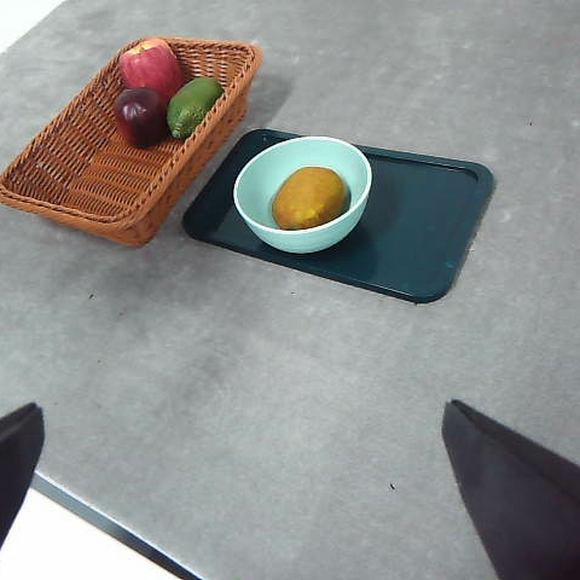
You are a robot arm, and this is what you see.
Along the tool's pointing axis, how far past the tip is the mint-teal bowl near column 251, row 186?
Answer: 40.2 cm ahead.
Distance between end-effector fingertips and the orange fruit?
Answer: Roughly 37.6 cm.
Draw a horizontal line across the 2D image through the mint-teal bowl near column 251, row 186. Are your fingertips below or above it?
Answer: In the 2D image, the fingertips are below the mint-teal bowl near column 251, row 186.
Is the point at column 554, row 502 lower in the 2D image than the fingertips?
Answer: Yes.
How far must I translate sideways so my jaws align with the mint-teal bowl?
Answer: Maybe 0.8 cm to the right.
